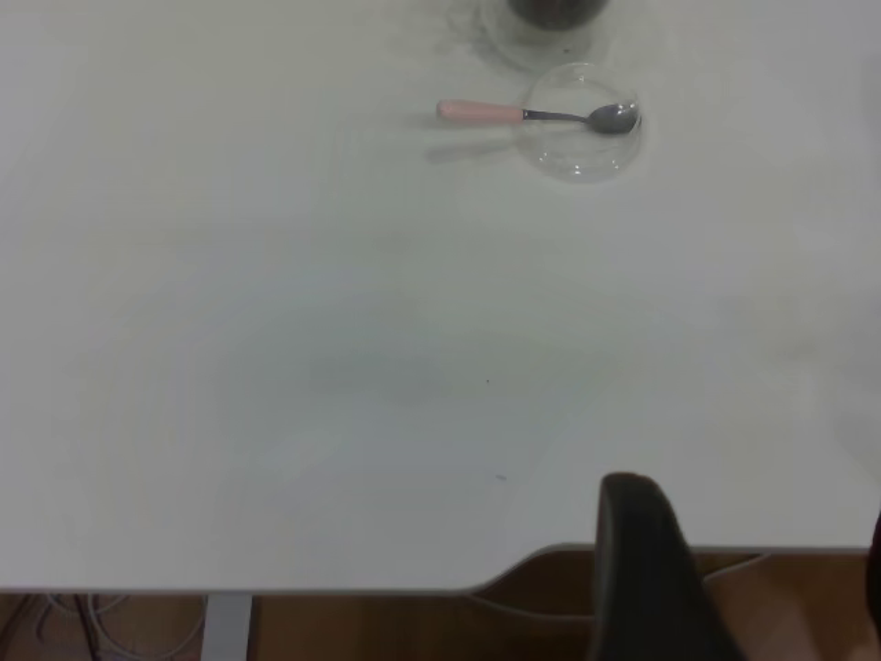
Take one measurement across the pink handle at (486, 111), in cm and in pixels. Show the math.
True span ≈ 5.8 cm
Endpoints: (436, 110), (522, 113)
Span in pixels = √((522 - 436)² + (113 - 110)²) = 86 px
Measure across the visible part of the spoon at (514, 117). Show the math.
True span ≈ 13.5 cm
Endpoints: (439, 116), (637, 119)
Span in pixels = √((637 - 439)² + (119 - 116)²) = 198 px
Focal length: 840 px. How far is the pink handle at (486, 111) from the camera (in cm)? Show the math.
Distance = focal length · true span / span in pixels = 840 · 5.8 / 86 = 56.7 cm
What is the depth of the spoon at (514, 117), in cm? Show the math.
Distance = focal length · true span / span in pixels = 840 · 13.5 / 198 = 57.3 cm
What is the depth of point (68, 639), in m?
1.196
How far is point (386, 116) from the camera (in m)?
0.575
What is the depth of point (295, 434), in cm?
48.1
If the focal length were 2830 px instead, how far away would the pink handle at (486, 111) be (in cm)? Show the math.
Distance = focal length · true span / span in pixels = 2830 · 5.8 / 86 = 190.9 cm
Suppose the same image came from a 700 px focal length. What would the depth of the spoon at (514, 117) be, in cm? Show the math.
Distance = focal length · true span / span in pixels = 700 · 13.5 / 198 = 47.7 cm
